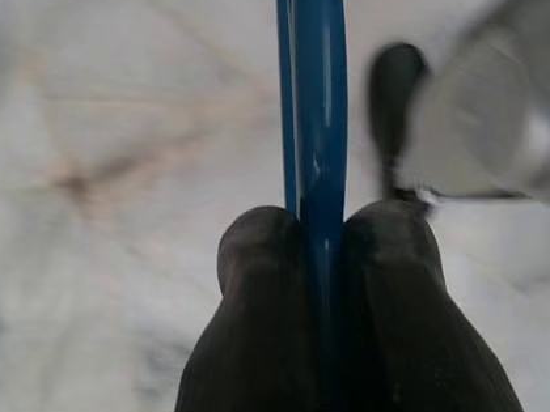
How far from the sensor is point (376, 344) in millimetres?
65

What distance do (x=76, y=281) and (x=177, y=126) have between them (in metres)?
0.225

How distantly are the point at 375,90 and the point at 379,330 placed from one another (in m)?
0.521

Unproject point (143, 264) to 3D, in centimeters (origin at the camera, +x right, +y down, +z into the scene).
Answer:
(-15.6, 7.1, 62.6)

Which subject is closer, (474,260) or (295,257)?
(295,257)

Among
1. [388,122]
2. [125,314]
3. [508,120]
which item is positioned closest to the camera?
[508,120]

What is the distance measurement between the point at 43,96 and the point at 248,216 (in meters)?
0.568

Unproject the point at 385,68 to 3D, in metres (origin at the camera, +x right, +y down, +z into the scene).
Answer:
(0.116, -0.143, 0.551)

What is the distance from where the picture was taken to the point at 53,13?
22.33 inches

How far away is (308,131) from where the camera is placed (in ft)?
0.291

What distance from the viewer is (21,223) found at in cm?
62.3

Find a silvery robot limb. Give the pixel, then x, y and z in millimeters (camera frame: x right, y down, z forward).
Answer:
(540, 120), at (115, -37, 226)

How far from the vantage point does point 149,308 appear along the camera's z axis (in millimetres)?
634

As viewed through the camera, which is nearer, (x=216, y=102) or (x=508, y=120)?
(x=508, y=120)

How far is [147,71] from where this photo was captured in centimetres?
57.9

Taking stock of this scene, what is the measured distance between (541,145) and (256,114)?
1.265 feet

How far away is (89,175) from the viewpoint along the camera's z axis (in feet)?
1.994

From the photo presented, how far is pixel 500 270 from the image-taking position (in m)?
0.607
